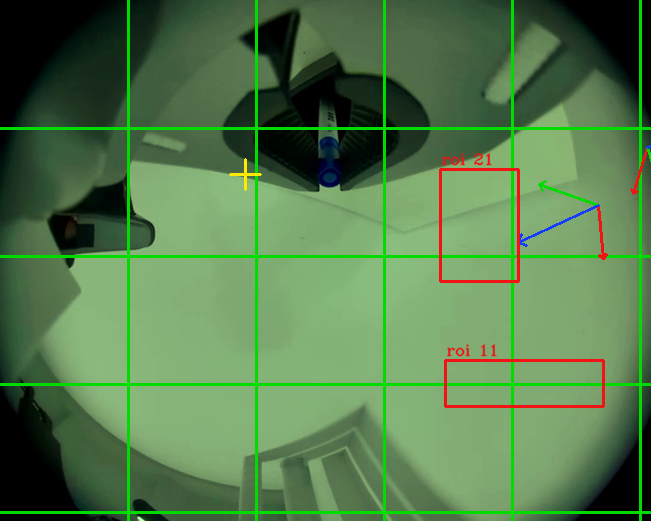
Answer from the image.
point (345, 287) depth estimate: 22in
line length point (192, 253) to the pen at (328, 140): 22in
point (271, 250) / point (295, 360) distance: 16in
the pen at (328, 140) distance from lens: 4in
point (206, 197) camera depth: 17in
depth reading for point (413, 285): 21in
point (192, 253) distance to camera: 17in
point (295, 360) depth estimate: 20in
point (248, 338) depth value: 18in
